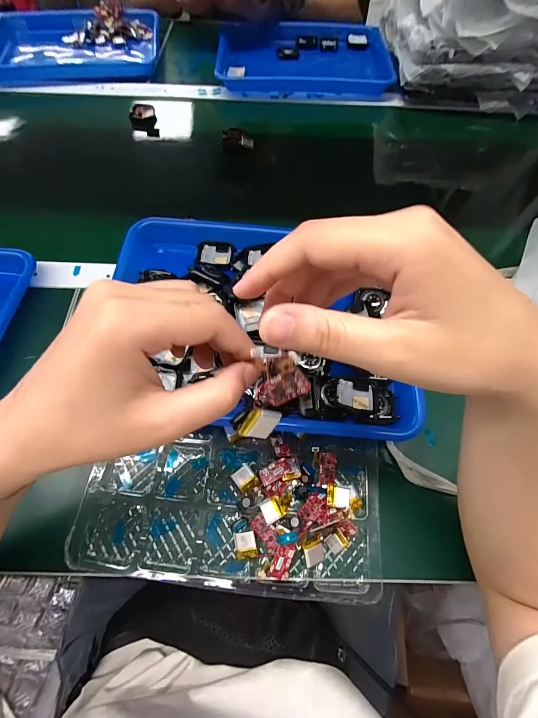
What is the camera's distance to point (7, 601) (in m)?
0.690

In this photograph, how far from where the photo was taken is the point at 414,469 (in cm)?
30.1

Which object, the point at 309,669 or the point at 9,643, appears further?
the point at 9,643

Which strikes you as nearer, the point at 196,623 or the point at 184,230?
the point at 196,623

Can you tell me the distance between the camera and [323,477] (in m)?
0.303

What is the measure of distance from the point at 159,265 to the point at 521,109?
0.675 metres

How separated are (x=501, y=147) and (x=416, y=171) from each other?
15.2 cm

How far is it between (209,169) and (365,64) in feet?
1.601

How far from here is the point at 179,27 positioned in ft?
2.631

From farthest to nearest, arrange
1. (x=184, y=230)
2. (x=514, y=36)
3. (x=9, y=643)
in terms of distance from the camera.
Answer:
1. (x=9, y=643)
2. (x=514, y=36)
3. (x=184, y=230)

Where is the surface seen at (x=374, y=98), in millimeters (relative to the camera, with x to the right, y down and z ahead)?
(196, -484, 606)

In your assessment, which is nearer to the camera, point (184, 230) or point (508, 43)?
point (184, 230)

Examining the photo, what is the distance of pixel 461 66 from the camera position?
1.769ft

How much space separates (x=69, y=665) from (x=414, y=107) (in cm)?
98.9

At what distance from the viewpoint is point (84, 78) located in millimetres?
699

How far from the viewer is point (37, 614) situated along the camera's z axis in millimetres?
672

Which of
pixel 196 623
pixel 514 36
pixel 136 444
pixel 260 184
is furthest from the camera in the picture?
pixel 260 184

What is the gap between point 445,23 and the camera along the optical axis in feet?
1.692

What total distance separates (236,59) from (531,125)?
0.573 meters

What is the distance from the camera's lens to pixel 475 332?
120 mm

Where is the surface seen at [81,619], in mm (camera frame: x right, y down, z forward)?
(-243, 337, 423)

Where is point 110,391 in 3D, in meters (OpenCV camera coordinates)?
(-0.063, 0.013, 0.130)

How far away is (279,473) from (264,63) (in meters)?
0.791
